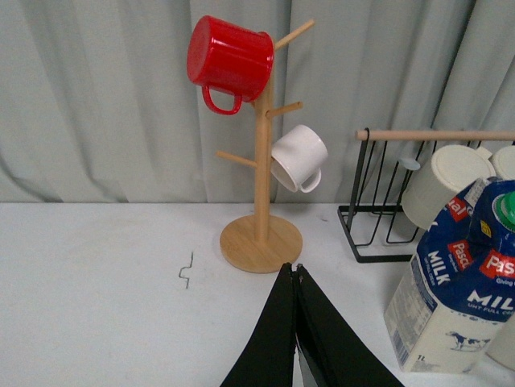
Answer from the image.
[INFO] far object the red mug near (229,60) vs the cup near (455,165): the cup
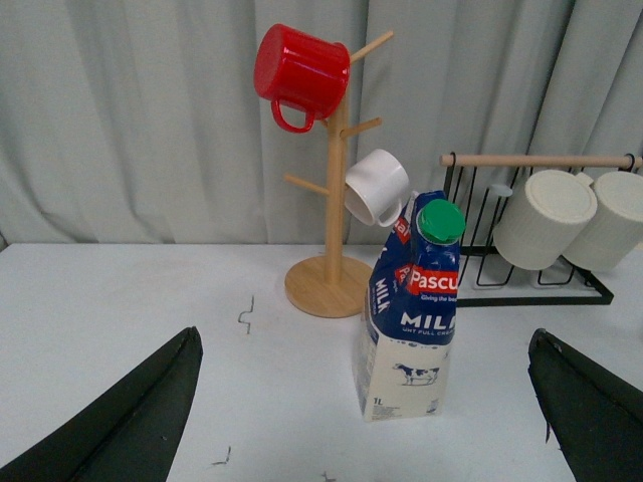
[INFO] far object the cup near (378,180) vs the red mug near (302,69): the cup
